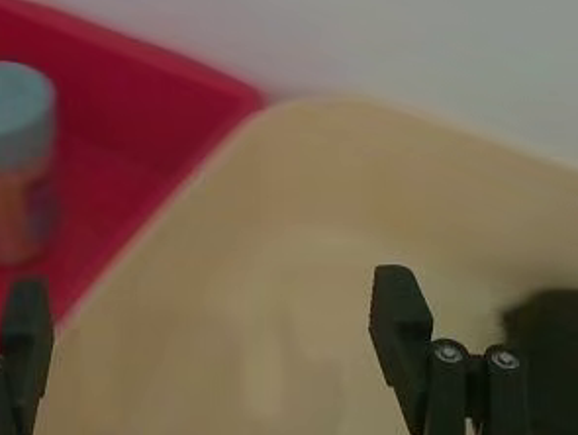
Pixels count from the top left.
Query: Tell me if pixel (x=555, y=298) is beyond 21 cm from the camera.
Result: yes
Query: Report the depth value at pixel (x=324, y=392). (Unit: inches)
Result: 12.5 in
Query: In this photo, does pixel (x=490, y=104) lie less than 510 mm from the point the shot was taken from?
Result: yes
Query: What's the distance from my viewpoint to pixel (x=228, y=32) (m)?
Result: 0.353 m
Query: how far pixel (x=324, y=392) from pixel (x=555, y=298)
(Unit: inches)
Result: 4.2 in
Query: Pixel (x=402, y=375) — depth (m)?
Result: 0.159 m
